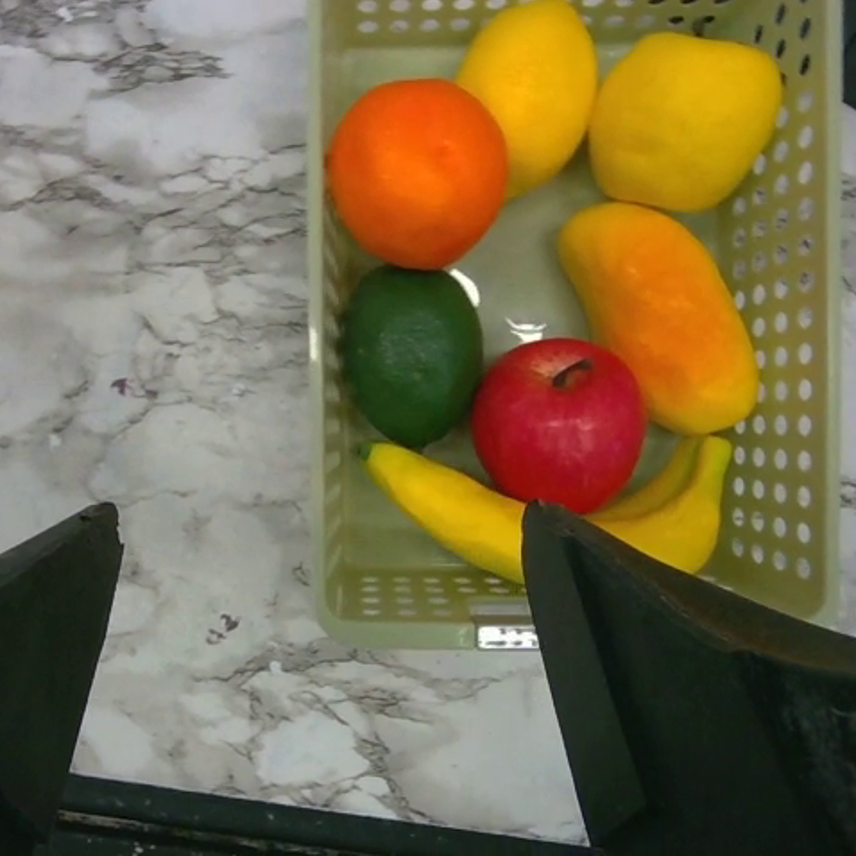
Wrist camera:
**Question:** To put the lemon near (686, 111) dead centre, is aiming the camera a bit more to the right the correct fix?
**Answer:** Yes

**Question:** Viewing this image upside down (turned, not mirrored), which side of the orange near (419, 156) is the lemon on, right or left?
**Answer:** Left

